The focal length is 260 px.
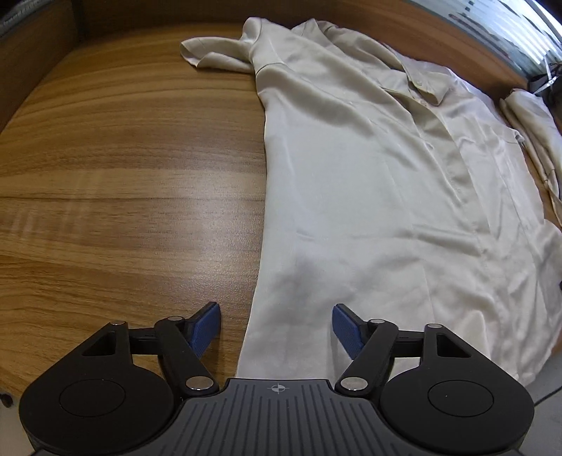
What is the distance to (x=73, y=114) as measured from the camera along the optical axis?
23.0 cm

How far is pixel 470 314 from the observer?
0.20 meters

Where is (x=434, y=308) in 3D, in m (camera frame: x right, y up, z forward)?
(0.133, -0.063, 0.197)

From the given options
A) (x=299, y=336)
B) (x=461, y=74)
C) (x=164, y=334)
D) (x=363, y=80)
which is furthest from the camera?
(x=461, y=74)

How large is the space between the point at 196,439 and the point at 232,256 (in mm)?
153

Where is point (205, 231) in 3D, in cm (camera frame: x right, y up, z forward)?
(-6.0, 0.4, 19.5)

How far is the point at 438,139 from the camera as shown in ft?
0.98

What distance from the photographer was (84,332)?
14.3 cm

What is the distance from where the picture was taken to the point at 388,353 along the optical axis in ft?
0.25

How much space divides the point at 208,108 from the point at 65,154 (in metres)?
0.17

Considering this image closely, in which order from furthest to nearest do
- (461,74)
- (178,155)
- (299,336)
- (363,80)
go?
(461,74) > (363,80) > (178,155) > (299,336)

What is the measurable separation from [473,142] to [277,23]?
41.6 cm

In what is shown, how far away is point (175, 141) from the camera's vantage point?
232 millimetres

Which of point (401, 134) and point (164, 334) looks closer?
point (164, 334)

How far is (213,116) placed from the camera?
9.80 inches

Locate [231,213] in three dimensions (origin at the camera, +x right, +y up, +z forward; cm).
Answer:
(-4.1, 1.9, 20.4)

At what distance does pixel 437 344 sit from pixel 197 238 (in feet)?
0.56

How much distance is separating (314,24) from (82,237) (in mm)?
465

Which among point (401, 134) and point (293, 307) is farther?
point (401, 134)

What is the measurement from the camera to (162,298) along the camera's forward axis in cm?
16.9

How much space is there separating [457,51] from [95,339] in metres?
0.71

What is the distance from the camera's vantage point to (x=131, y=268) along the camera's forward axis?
175 millimetres
